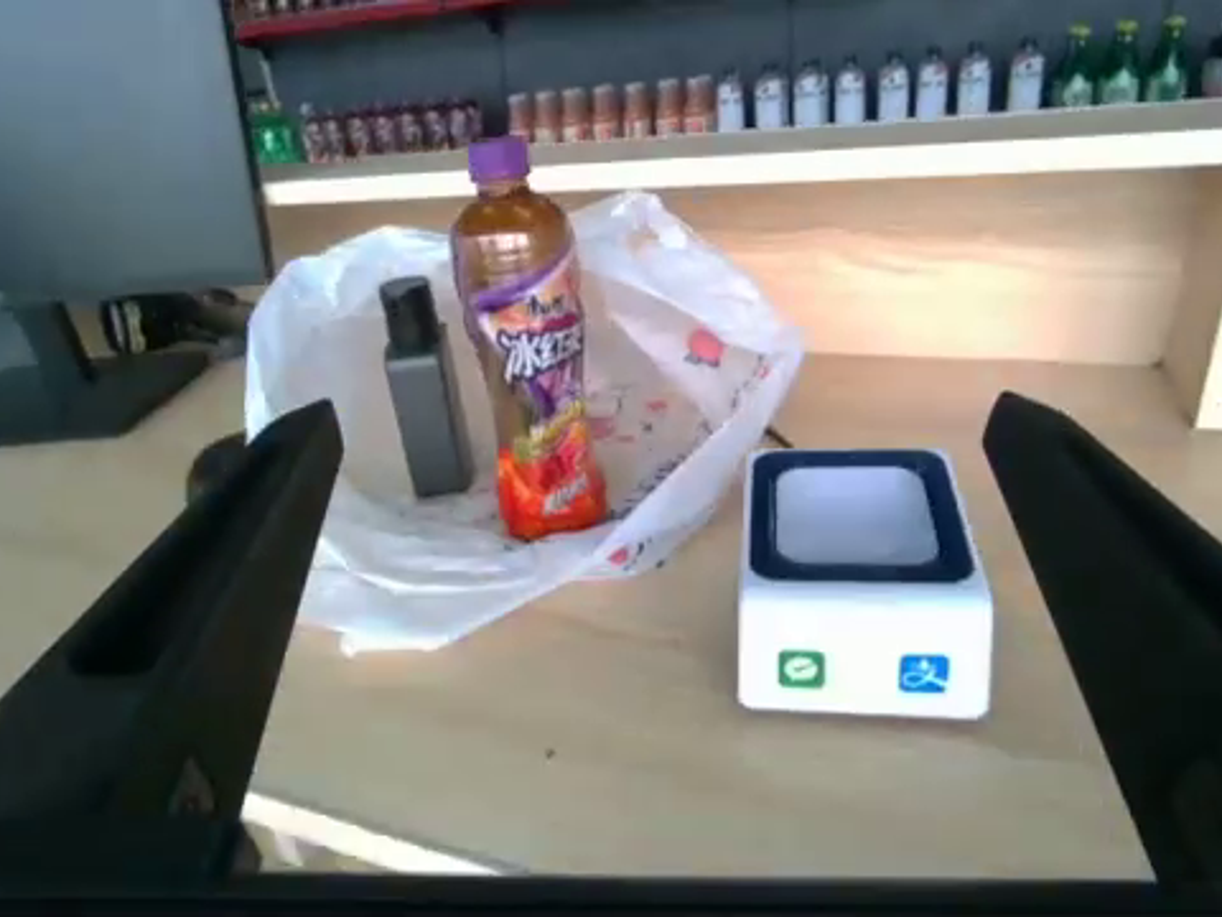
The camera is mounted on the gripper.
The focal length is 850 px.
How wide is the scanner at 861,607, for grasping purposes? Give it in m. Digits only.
0.095
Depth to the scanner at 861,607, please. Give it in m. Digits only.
0.329
